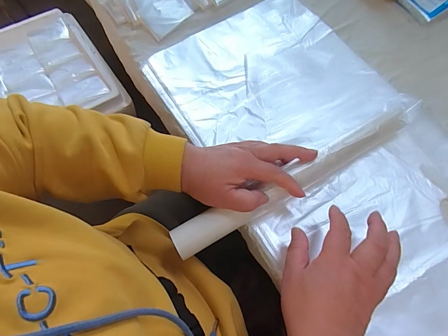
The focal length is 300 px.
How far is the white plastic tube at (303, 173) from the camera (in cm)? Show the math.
Edge pixels: (174, 246), (399, 116)
Actual span: about 34.0 cm
Span in pixels = sqrt((399 - 174)^2 + (246 - 116)^2) = 260 px
Distance = focal length * actual span / span in pixels = 300 * 34.0 / 260 = 39.2 cm
